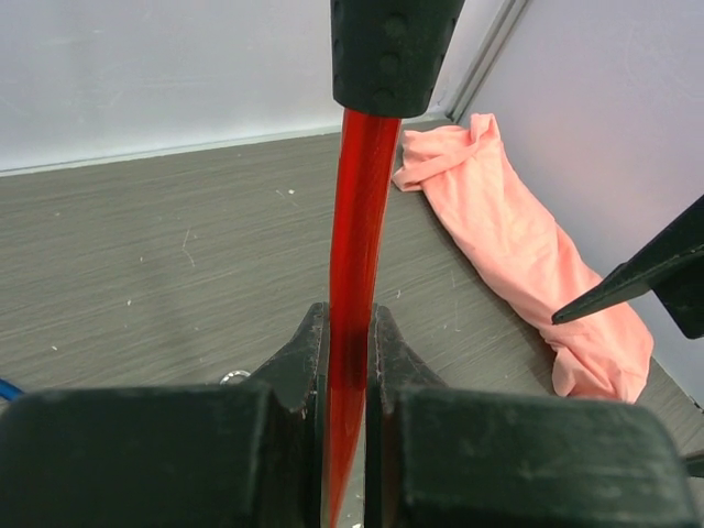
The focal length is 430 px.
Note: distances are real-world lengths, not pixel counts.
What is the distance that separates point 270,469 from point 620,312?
712 millimetres

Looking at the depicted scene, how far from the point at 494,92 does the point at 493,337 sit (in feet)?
1.609

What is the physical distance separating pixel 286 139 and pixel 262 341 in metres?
0.348

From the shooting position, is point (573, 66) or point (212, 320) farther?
point (573, 66)

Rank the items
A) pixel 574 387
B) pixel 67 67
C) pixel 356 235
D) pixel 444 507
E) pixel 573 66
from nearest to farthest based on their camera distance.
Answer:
pixel 444 507 < pixel 356 235 < pixel 67 67 < pixel 574 387 < pixel 573 66

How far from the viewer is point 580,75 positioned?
0.673 meters

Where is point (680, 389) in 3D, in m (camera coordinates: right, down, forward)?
(0.471, 0.178, 0.611)

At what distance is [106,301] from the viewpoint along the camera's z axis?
0.450m

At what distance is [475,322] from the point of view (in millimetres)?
574

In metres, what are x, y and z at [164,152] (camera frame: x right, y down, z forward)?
(-0.259, -0.156, 0.590)

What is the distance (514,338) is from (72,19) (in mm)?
629

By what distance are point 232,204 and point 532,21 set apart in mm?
579

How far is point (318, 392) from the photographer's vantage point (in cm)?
7.7

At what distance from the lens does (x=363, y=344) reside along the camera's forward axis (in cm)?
10.4

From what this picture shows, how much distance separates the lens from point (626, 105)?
63.1 cm

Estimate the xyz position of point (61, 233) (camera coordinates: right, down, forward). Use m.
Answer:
(-0.327, -0.036, 0.479)

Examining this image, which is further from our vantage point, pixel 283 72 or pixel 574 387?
pixel 283 72

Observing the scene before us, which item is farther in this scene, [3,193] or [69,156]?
[69,156]

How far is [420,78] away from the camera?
0.078 meters

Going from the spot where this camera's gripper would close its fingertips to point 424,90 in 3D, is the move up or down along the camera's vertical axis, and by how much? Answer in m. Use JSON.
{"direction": "up", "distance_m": 0.050}

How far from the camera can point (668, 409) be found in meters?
0.583

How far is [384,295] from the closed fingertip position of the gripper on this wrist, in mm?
411

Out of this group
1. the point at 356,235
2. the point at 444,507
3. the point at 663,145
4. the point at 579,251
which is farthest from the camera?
the point at 579,251

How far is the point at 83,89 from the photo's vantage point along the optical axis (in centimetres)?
49.3

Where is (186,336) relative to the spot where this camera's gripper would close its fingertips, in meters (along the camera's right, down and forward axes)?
(-0.173, 0.057, 0.304)

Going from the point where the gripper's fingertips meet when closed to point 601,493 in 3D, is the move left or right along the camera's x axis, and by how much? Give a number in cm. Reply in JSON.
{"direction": "right", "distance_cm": 2.0}

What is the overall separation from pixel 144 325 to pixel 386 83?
0.443m
